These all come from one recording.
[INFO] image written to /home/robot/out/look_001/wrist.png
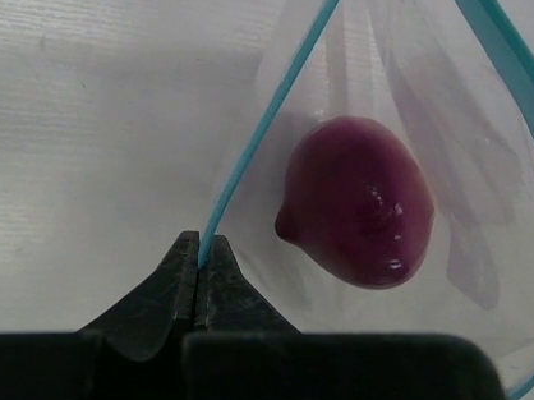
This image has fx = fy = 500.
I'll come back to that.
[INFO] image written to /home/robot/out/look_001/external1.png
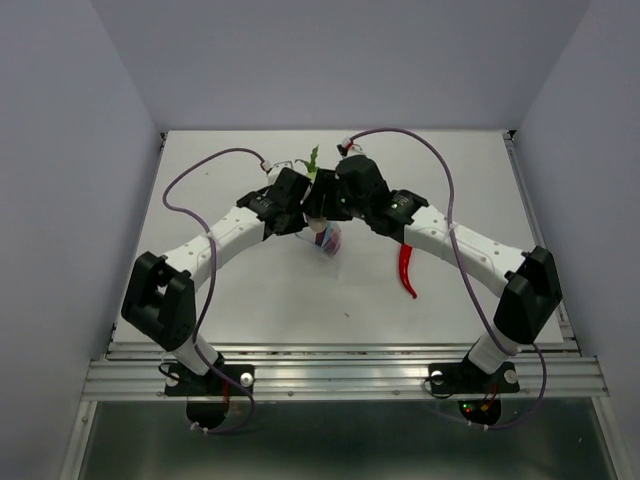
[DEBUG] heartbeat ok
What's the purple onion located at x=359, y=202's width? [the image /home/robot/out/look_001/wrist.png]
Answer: Roughly 2.6 inches.
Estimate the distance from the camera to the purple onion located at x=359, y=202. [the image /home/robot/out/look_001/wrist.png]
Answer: Roughly 7.5 inches.
